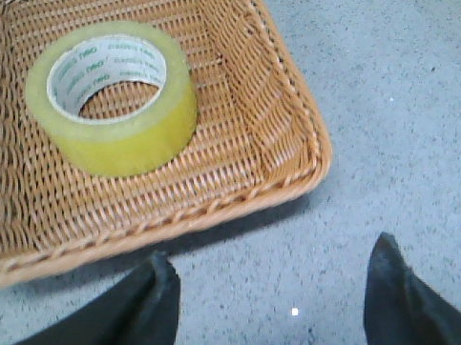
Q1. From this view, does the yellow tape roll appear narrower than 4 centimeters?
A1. no

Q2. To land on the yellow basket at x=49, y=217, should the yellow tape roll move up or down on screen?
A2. down

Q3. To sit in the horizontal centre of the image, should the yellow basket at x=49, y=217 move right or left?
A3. right

